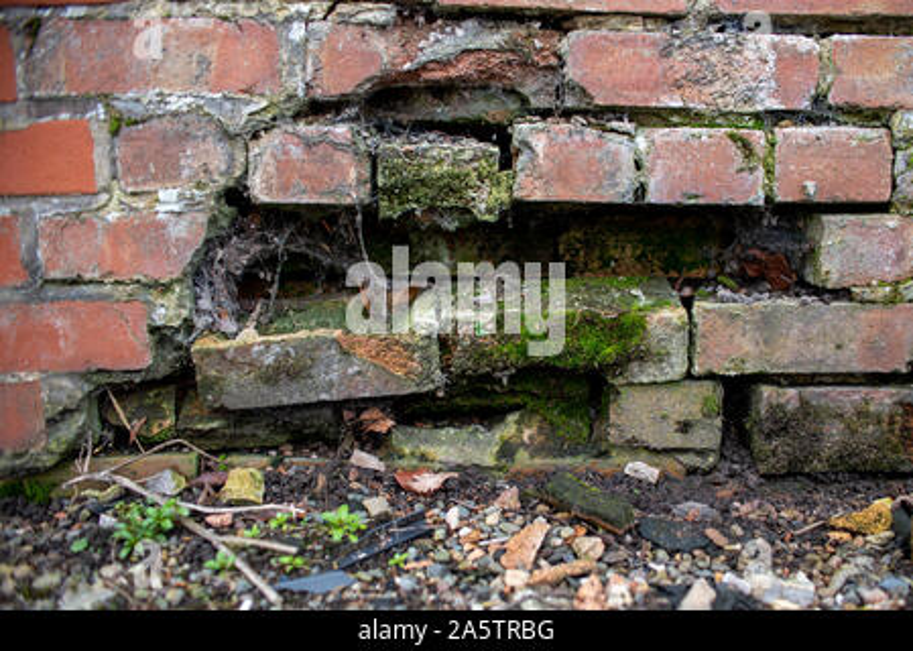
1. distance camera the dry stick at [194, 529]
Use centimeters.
It's roughly 81.7 cm from the lens.
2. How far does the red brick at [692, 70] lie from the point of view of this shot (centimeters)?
I'd say 87.1 cm.
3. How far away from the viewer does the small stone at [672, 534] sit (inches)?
The depth is 32.7 in.
